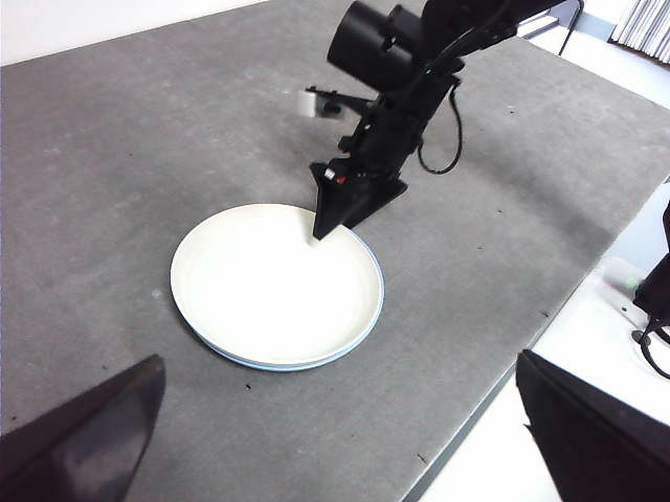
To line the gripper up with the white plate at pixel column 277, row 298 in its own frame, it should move 6.5 centimeters to the left and 13.7 centimeters down.
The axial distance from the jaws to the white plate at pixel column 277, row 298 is 31.8 centimeters.
